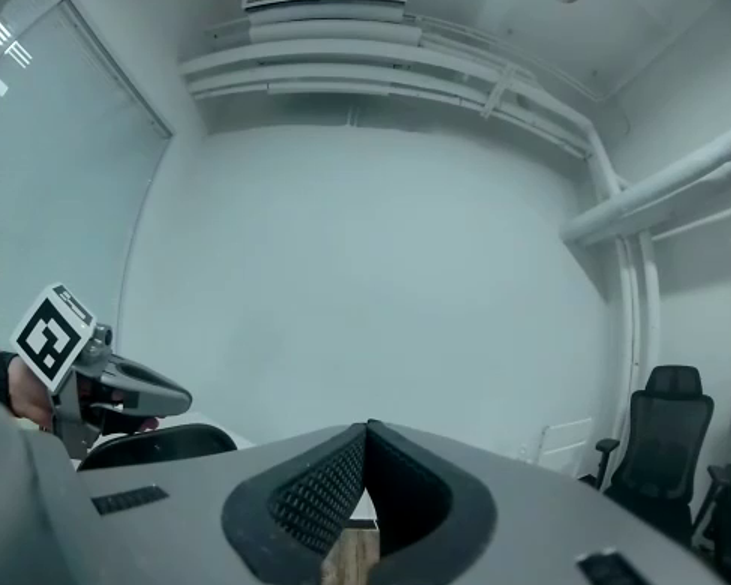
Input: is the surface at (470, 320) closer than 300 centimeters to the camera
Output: yes
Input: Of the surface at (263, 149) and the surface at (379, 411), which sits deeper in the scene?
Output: surface at (263, 149)
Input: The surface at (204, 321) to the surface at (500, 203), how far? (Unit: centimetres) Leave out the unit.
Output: 202
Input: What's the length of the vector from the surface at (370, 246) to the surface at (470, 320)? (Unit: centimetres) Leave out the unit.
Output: 71
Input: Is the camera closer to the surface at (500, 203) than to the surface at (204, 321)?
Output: no
